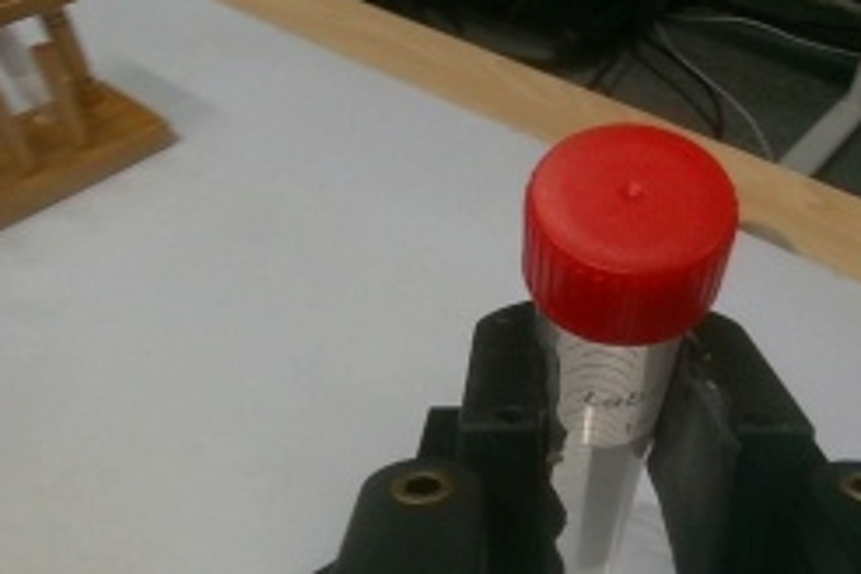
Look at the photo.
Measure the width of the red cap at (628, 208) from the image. I'd say 0.8 in.
